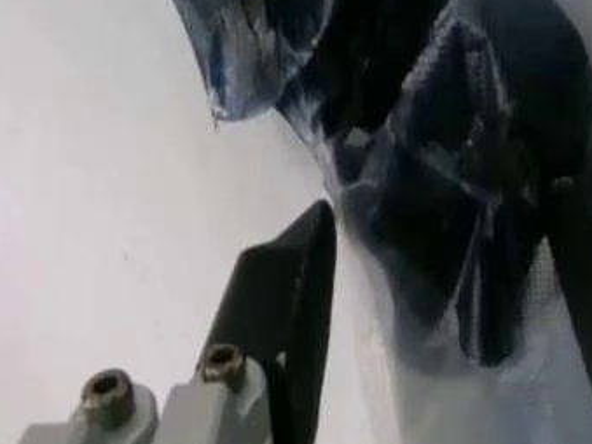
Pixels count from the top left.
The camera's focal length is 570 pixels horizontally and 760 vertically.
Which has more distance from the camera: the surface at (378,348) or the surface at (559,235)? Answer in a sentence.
It would be the surface at (378,348).

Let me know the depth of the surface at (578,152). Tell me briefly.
Somewhere near 110 mm.

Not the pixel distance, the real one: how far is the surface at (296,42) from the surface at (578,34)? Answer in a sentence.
It's about 60 mm.

